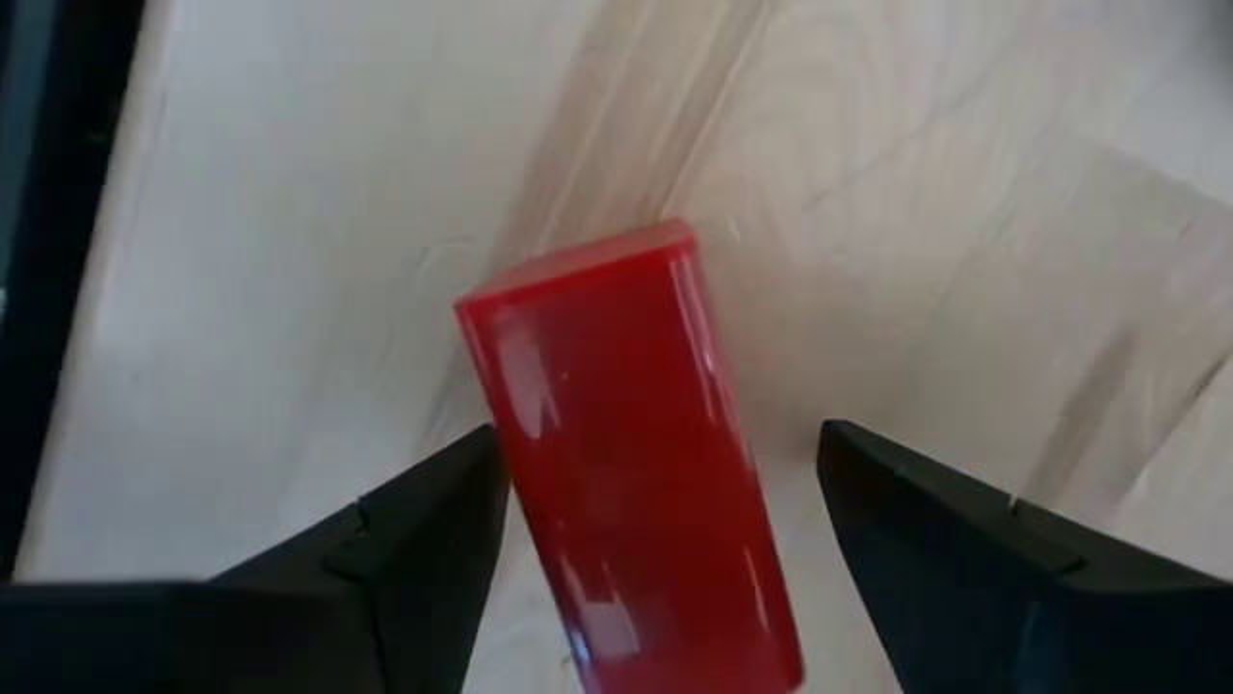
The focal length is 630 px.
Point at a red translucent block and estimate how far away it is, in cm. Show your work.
Position in the image: (588, 326)
Edges: (525, 510), (747, 452)
Span in the image = sqrt((747 - 525)^2 + (510 - 452)^2) = 229 px
Real span ≈ 2.7 cm
Distance from the camera = focal length * real span / span in the image = 630 * 2.7 / 229 = 7.4 cm
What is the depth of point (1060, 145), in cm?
9.9
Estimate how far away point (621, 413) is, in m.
0.072
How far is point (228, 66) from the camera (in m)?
0.105
